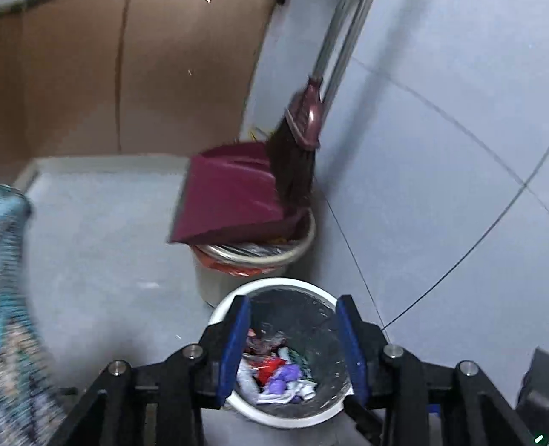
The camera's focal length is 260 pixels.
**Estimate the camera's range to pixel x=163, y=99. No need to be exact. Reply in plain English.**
I'd estimate 749mm.

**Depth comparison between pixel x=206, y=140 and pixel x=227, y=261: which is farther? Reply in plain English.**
That's pixel x=206, y=140.

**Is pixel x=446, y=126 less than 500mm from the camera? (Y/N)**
Y.

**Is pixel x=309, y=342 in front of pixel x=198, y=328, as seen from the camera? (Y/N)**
Y.

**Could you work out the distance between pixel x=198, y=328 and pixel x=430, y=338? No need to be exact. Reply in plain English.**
Straight line: 522mm.

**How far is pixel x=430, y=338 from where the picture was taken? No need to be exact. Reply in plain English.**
282mm or so.

